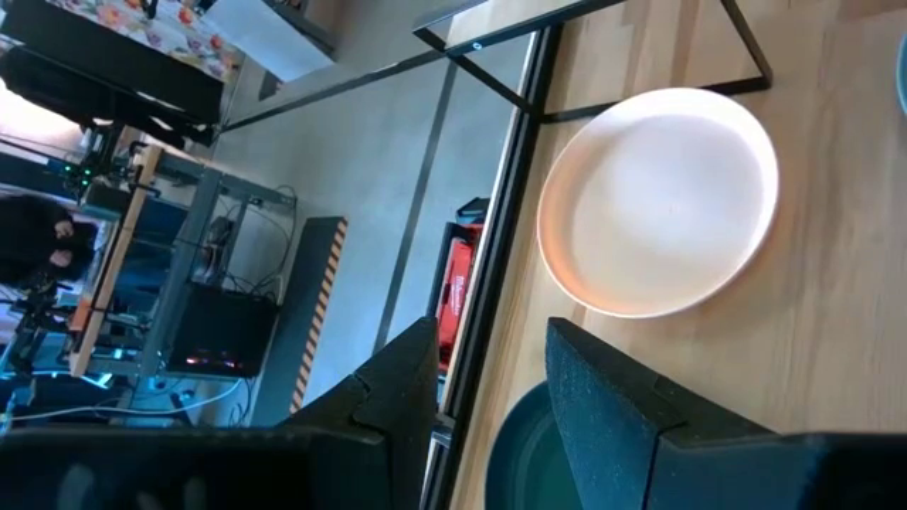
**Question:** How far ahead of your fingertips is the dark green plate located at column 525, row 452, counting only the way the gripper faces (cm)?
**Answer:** ~20.5 centimeters

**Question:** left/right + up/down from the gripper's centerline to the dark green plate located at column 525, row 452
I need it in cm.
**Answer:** right by 4.6 centimeters and down by 22.4 centimeters

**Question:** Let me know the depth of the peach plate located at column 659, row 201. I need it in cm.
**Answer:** ~36.7 centimeters

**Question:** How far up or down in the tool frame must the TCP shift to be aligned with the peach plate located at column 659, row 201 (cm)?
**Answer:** down by 2.7 centimeters

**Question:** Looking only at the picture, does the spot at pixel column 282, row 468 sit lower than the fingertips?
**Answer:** yes

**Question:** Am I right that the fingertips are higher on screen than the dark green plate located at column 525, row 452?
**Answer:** yes

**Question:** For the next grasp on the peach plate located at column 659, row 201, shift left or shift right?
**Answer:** right

